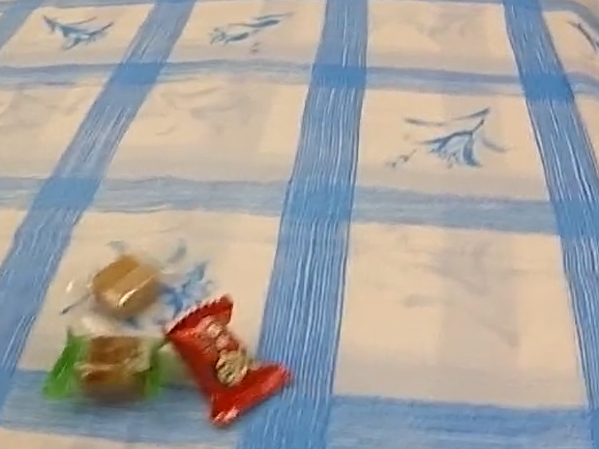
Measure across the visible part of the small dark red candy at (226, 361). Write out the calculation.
Real size ~ 3.8 cm
Opposite edges: (191, 309), (255, 403)
Size in the image = sqrt((255 - 191)**2 + (403 - 309)**2) = 114 px
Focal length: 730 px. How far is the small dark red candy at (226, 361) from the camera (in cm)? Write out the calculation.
Distance = focal length * real size / size in the image = 730 * 3.8 / 114 = 24.3 cm
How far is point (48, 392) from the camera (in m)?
0.25
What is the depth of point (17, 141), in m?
0.37
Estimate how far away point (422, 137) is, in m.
0.33
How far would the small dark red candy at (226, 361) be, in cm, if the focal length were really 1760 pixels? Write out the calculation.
Distance = focal length * real size / size in the image = 1760 * 3.8 / 114 = 58.7 cm
